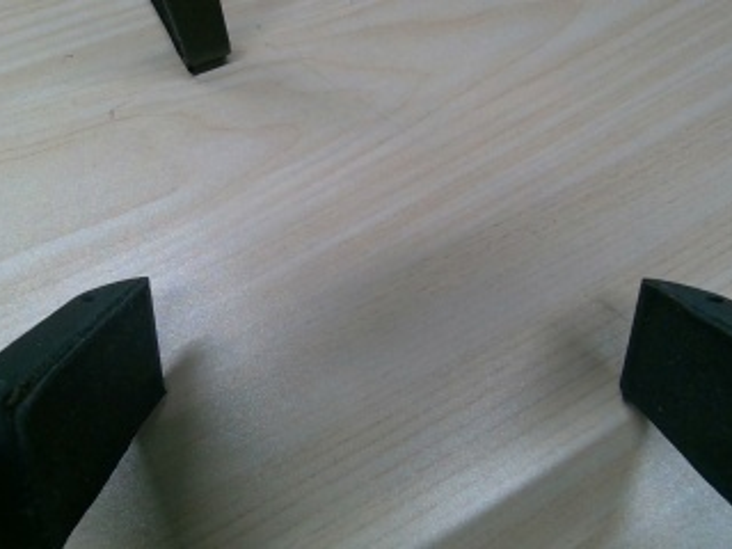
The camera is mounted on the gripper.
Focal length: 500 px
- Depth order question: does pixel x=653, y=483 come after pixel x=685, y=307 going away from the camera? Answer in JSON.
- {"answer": true}
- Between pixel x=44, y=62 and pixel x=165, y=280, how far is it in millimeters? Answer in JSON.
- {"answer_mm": 81}
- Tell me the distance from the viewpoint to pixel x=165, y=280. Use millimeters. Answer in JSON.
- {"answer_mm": 108}
